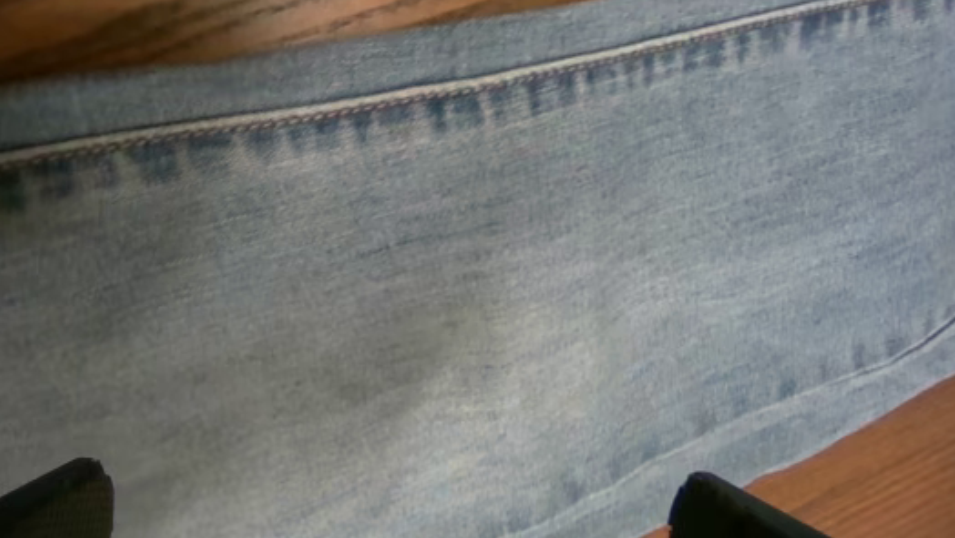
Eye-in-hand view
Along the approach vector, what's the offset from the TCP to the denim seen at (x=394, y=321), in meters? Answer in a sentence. Ignoring sideways offset, the denim seen at (x=394, y=321) is ahead of the fingertips along the gripper's pointing direction by 0.077 m.
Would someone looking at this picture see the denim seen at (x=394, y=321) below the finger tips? No.
